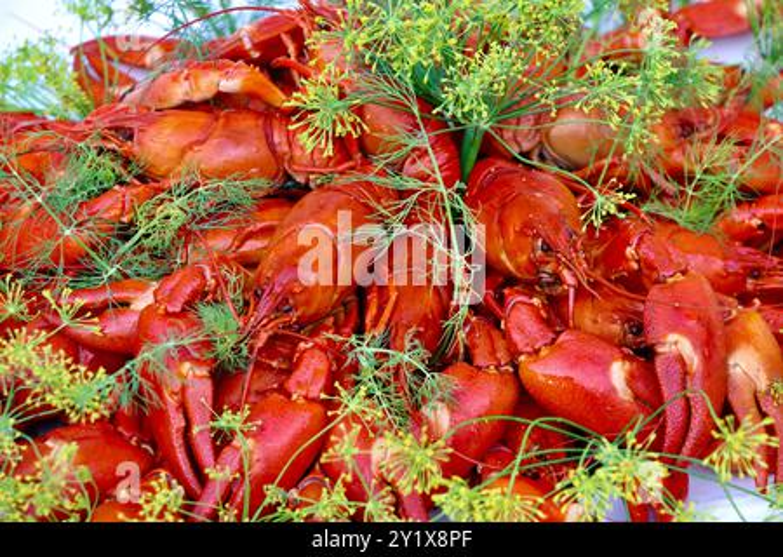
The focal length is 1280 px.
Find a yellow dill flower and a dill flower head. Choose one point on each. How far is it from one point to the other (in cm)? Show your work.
Yellow dill flower: at (615, 479), depth ≈ 35.7 cm
Dill flower head: at (486, 503), depth ≈ 35.8 cm
Offset in the image plane ≈ 3.6 cm
Depth offset = 35.8 - 35.7 = 0.1 cm
Distance = √(offset in the image plane² + depth offset²) = √(3.6² + 0.1²) = 3.6 cm
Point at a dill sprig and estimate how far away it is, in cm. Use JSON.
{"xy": [648, 84], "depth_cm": 42.1}
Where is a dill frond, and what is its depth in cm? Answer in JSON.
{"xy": [190, 211], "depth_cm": 45.0}
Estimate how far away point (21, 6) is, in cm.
55.8
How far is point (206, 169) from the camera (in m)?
0.457
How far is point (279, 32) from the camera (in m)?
0.475
